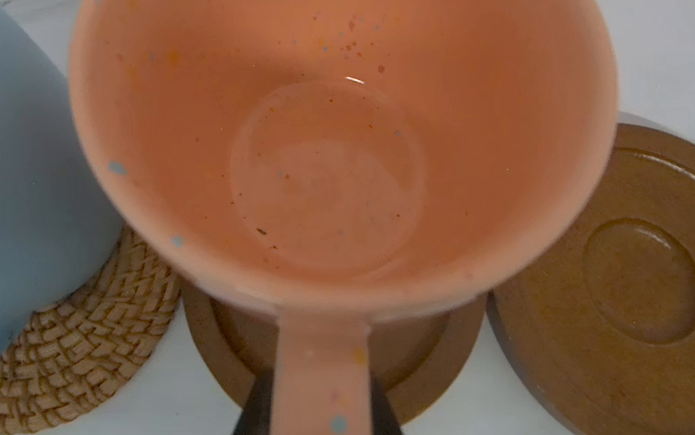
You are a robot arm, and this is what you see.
- Estimate the camera's range to the rattan coaster at (68, 348). Answer in millimetres. Tell me briefly.
- The camera is 160 mm from the rattan coaster at (68, 348).
- For this image, is point (94, 244) less than 78 mm away from the camera?
- No.
- What's the length of the vector from the dark brown disc coaster at (417, 370) to point (588, 239)? Answer in millimetres. Tell me briefly.
- Estimated: 76 mm.
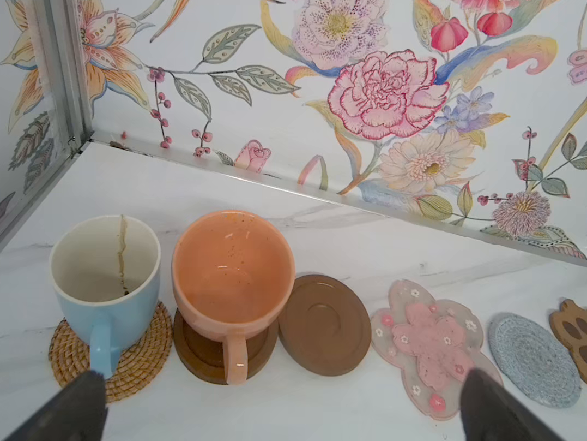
- Estimate the camera's range to the rattan coaster at (139, 370). Answer in millimetres. Tell me briefly.
- The camera is 351 mm from the rattan coaster at (139, 370).
- For this image, is the pink flower coaster at (428, 347) less than 1000 mm away from the camera?
- Yes.
- What's the length of the vector from the pink flower coaster at (428, 347) to the blue cup at (104, 273)? Answer in millimetres. Tell me briefly.
- Estimated: 363 mm.
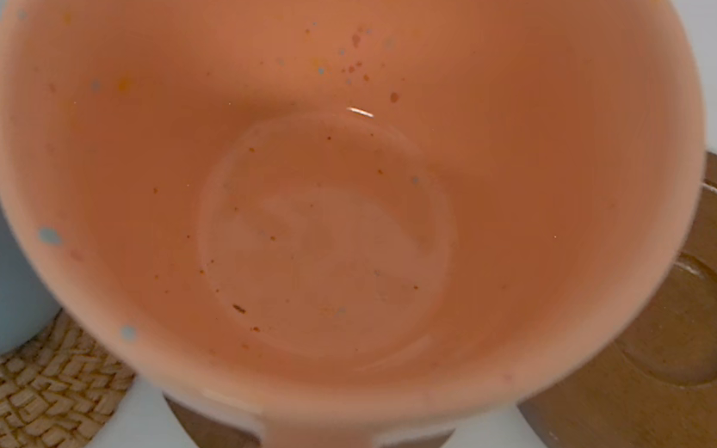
- Estimate the camera's range to point (627, 371). Answer in millimetres. Tell me briefly.
- The camera is 182 mm from point (627, 371).
- For this image, is the wide peach cup at (342, 101) less than 400 mm away from the camera?
- Yes.
- What's the length of the vector from point (627, 371) to the wide peach cup at (342, 101)? Answer in millimetres. Tell me briefly.
- Estimated: 114 mm.
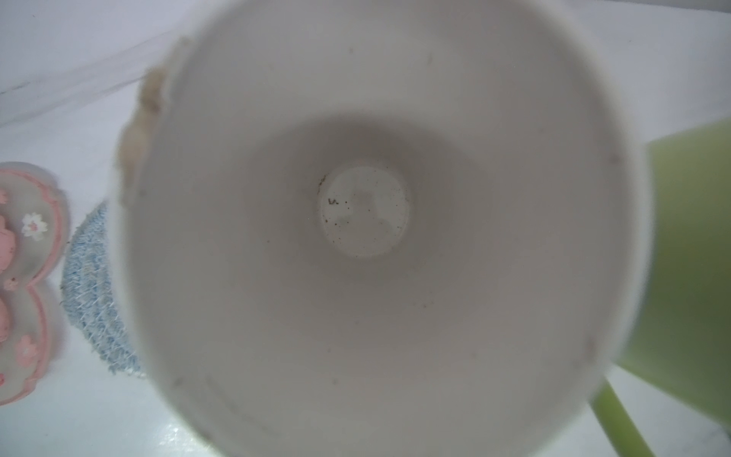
- Estimate the camera's range to point (122, 374). Answer in millimetres. Tell me briefly.
- The camera is 145 mm from point (122, 374).
- For this image, is point (72, 390) less than 400 mm away from the camera?
- Yes.
- What's the length of the vector from point (122, 374) to point (79, 396)? Answer in millimetres. Tell me briefly.
- Estimated: 26 mm.
